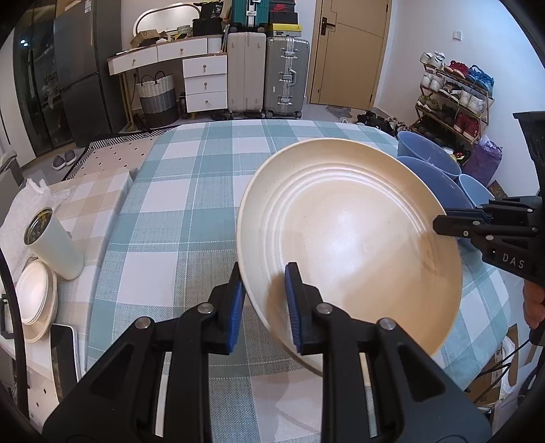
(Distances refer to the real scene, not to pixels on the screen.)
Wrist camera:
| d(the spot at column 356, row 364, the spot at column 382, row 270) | 0.13 m |
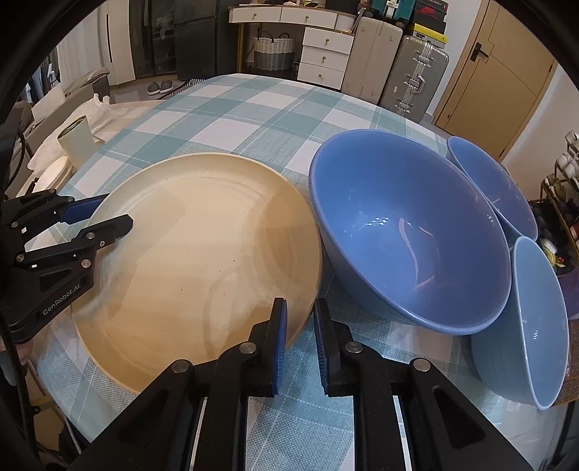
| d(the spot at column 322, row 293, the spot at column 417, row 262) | 0.10 m |
